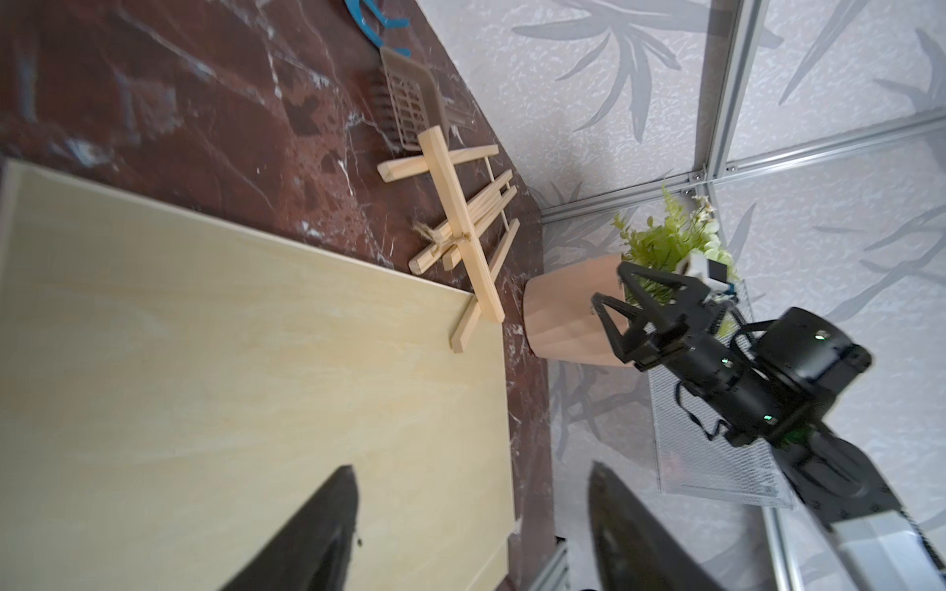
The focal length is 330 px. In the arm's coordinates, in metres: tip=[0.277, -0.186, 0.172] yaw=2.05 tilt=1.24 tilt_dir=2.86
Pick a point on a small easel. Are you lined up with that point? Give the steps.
Small easel: at (455, 237)
Spot straight below the gripper: (188, 448)
Gap right in the picture ≈ 0.215 m
Gap up in the picture ≈ 0.192 m
Picture right, in the arm's axes = (cos(yaw), sin(yaw)) = (cos(2.05), sin(2.05)) = (-0.461, 0.887)
Picture up, in the arm's axes = (-sin(yaw), cos(yaw)) = (-0.887, -0.461)
Move = gap right * picture right + gap up * picture up = 0.215 * (-0.461, 0.887) + 0.192 * (-0.887, -0.461) = (-0.269, 0.102) m
New position = tip + move = (0.277, -0.186) + (-0.269, 0.102) = (0.008, -0.084) m
Distance to move = sqrt((-0.269)^2 + 0.102^2) = 0.288 m
Lined up (within 0.02 m)? 0.288 >= 0.02, so no
